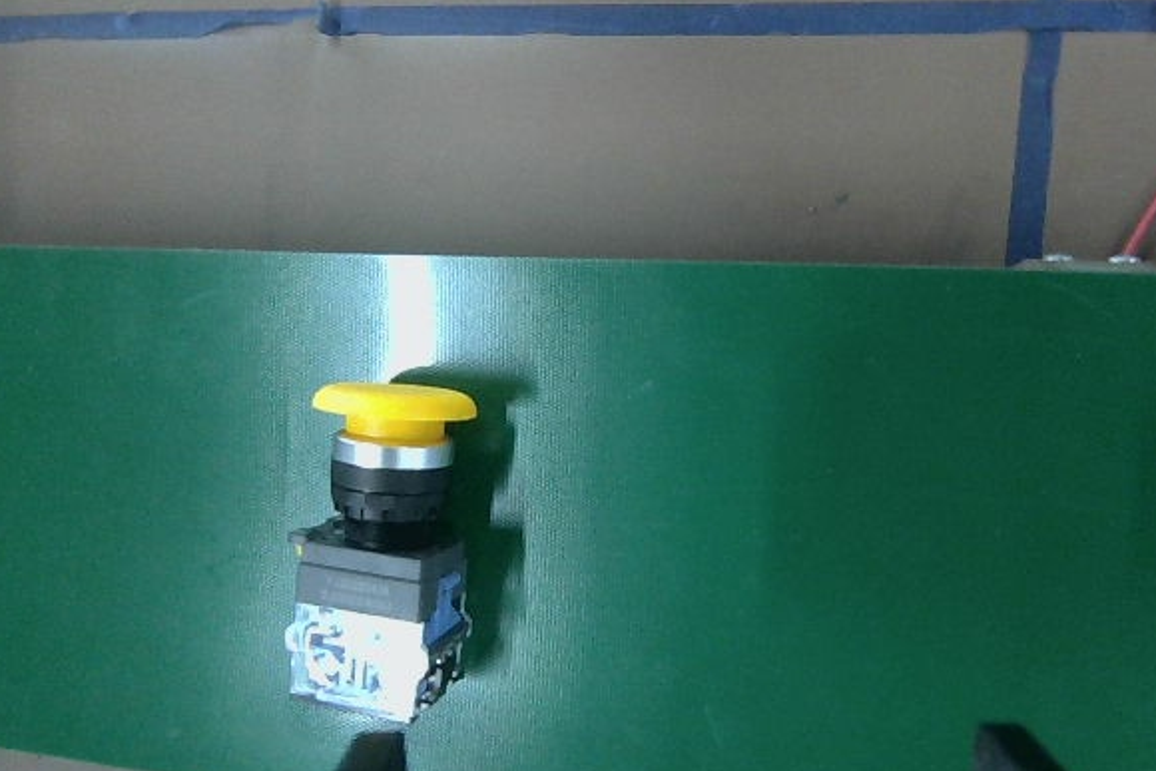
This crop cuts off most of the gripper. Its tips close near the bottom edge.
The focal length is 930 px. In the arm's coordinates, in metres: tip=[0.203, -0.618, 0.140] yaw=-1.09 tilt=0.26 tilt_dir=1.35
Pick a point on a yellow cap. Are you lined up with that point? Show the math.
Yellow cap: pixel (405, 415)
Spot straight below the gripper: (724, 660)
Error right in the image ≈ -0.075 m
Error up in the image ≈ 0.062 m
Image right, in the arm's axes = (cos(yaw), sin(yaw)) = (cos(-1.09), sin(-1.09)) = (0.462, -0.887)
Image up, in the arm's axes = (-sin(yaw), cos(yaw)) = (0.887, 0.462)
Move = error right × image right + error up × image up = -0.075 × (0.462, -0.887) + 0.062 × (0.887, 0.462) = (0.020, 0.095) m
New position = tip + move = (0.203, -0.618) + (0.020, 0.095) = (0.223, -0.523) m
Length of the move = √(0.020² + 0.095²) = 0.097 m
Lined up (within 0.02 m)? 0.097 ≥ 0.02, so no
